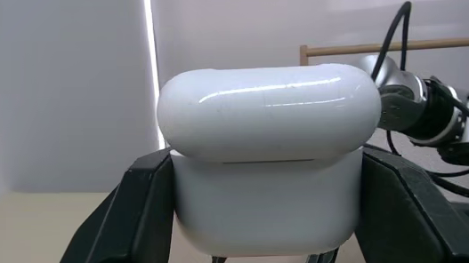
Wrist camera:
Q: In the real world, how wide is the white case? Use a full sentence.
A: From the image, the width of the white case is estimated at 0.046 m.
Q: distance camera the white case
Use a full sentence.
A: From where the picture was taken, the white case is about 0.084 m away.
